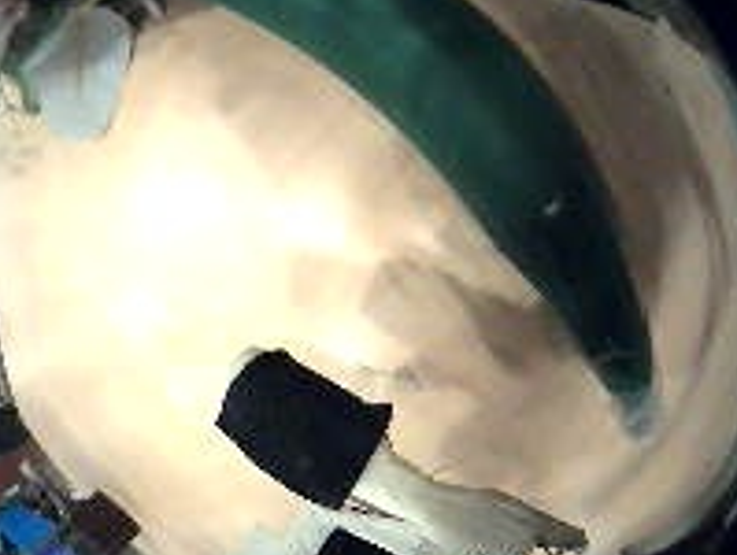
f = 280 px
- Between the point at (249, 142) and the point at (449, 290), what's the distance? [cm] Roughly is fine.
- 8 cm
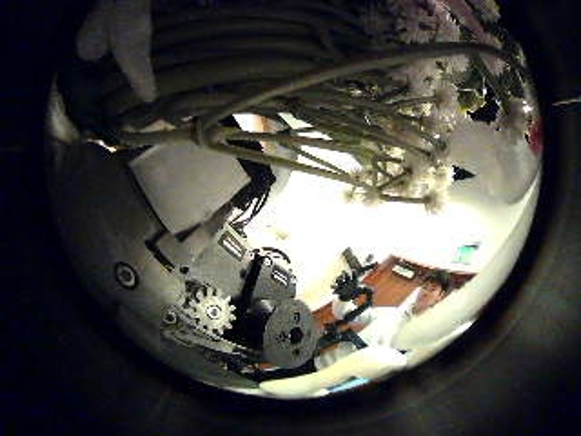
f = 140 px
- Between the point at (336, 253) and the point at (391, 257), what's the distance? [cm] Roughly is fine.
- 75 cm
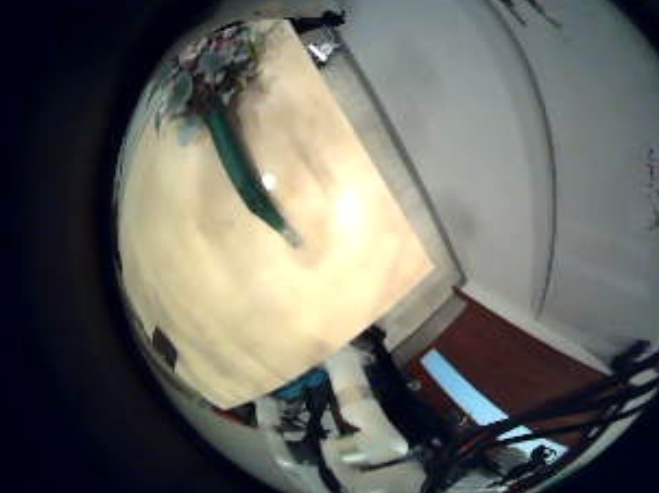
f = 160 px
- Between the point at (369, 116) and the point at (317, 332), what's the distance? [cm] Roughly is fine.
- 106 cm
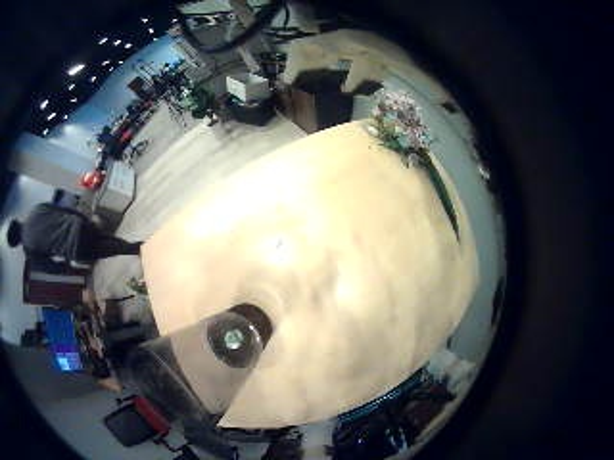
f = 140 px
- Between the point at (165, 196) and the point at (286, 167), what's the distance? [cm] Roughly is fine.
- 173 cm
